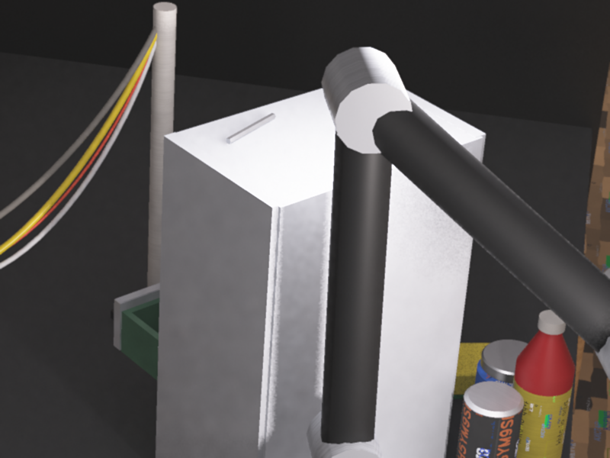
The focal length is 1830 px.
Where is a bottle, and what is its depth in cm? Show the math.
Location: (544, 389)
Edges: (513, 381), (571, 389)
Size in the image = √((571 − 513)² + (389 − 381)²) = 59 px
True size ≈ 6.4 cm
Distance = focal length × true size / size in the image = 1830 × 6.4 / 59 = 198.5 cm
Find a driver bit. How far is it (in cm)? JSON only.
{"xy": [250, 128], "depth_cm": 185.6}
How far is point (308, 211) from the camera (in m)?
1.76
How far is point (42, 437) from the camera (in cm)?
209.4
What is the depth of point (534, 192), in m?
2.68
